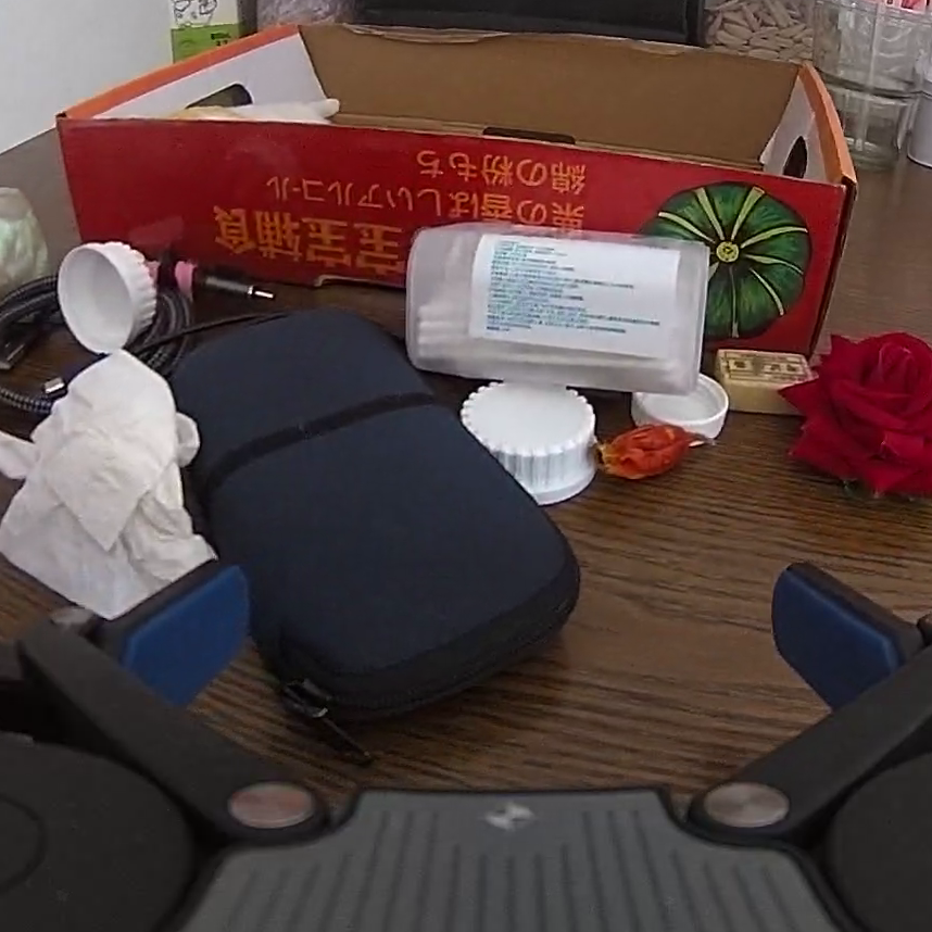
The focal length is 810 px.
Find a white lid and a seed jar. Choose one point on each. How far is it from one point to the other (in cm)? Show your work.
White lid: at (531, 441), depth ≈ 21.8 cm
Seed jar: at (759, 0), depth ≈ 51.8 cm
Offset in the image plane ≈ 33.5 cm
Depth offset = 51.8 - 21.8 = 30.0 cm
Distance = √(offset in the image plane² + depth offset²) = √(33.5² + 30.0²) = 45.0 cm
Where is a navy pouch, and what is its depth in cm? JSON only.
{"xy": [370, 506], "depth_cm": 17.6}
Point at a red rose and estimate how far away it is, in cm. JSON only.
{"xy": [886, 412], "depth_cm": 21.3}
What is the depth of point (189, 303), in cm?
29.1
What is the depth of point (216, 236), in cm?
32.0
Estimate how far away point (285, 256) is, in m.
0.316
